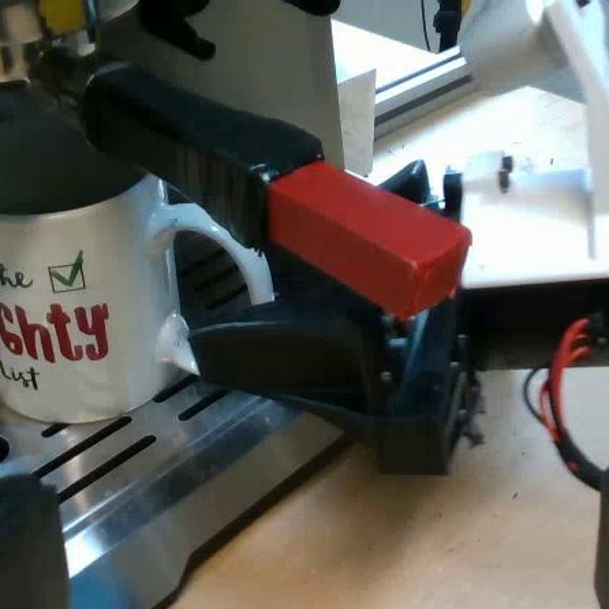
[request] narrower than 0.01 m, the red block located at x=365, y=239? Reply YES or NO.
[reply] NO
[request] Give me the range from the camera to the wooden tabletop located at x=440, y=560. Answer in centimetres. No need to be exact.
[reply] 35 cm
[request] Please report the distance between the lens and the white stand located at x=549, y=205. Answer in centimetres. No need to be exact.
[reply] 23 cm
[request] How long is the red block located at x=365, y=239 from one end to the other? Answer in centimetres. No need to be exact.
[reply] 5 cm
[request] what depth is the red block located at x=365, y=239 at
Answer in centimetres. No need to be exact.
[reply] 18 cm
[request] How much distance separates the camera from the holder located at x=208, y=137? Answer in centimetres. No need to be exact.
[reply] 20 cm
